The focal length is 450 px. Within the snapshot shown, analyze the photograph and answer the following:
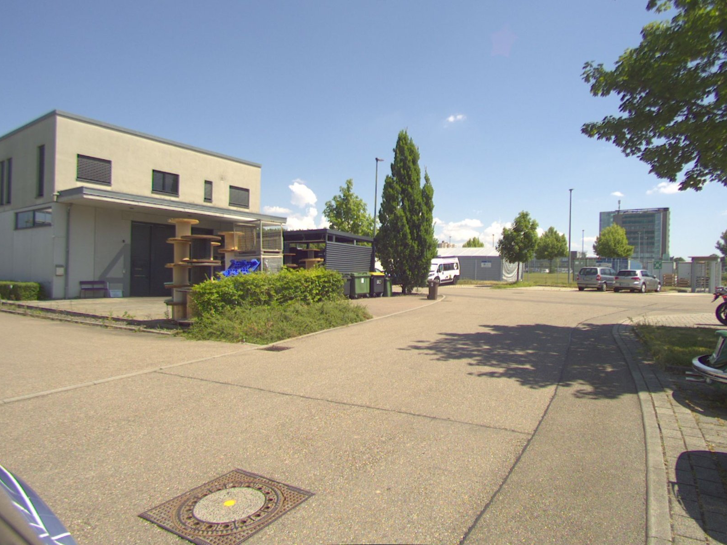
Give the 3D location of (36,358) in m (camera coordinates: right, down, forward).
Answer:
(-5.73, 1.46, 8.25)

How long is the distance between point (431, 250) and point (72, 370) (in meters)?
20.9

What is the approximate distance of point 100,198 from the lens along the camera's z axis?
860 inches

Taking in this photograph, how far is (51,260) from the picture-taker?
2306 cm

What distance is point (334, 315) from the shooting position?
39.9ft

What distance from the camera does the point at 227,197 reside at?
30.7 meters

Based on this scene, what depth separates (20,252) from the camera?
25.8 metres

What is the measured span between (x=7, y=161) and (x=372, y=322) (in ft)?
87.9

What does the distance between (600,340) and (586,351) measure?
148cm

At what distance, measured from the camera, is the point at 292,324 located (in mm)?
10858

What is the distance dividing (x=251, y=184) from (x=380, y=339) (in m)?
24.8

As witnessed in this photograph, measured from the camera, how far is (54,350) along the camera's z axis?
916 centimetres

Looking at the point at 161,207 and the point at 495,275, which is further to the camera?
the point at 495,275

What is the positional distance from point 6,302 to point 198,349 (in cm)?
1704

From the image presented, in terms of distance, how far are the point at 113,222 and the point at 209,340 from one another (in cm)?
1860

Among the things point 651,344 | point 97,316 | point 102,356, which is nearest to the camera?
point 651,344

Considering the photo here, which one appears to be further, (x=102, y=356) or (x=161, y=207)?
(x=161, y=207)

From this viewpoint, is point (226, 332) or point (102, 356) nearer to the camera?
point (102, 356)

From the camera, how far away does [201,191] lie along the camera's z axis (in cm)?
2920

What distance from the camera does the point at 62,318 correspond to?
16.1 metres

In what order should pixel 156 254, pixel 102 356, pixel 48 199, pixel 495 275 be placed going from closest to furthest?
pixel 102 356 → pixel 48 199 → pixel 156 254 → pixel 495 275

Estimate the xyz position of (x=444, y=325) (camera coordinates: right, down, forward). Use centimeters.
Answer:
(228, 143, 1255)

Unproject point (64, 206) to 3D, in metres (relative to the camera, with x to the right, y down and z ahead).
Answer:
(-14.93, -3.19, 23.39)
